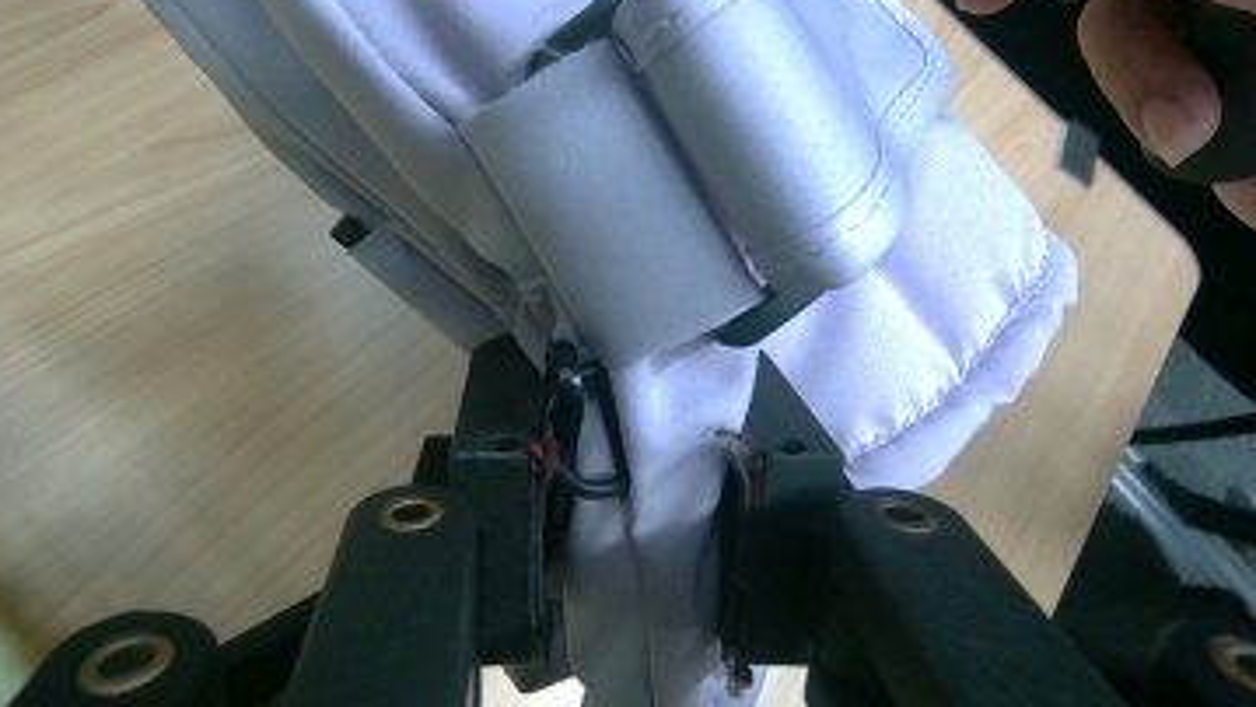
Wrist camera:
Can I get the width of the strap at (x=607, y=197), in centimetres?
about 1.7 centimetres
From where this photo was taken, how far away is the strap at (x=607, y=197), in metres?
about 0.076 metres
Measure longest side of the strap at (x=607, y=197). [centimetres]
about 3.0 centimetres
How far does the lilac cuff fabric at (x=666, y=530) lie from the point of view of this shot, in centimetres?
about 8.4 centimetres
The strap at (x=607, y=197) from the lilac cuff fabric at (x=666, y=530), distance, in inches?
about 1.4 inches
